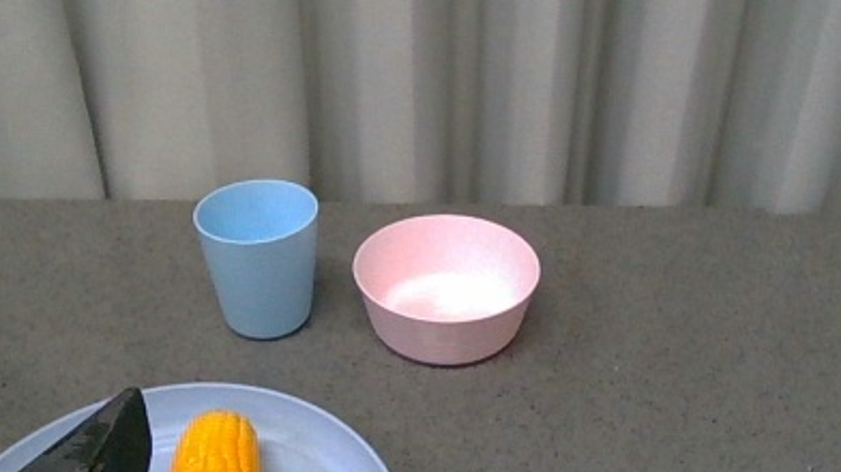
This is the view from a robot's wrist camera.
Question: Along the approach direction, how far must the gripper still advance to reach the cup? I need it in m. Number only.
Answer: 0.361

Question: Does aligning the hand with the cup involve moving right? (yes/no)
Answer: no

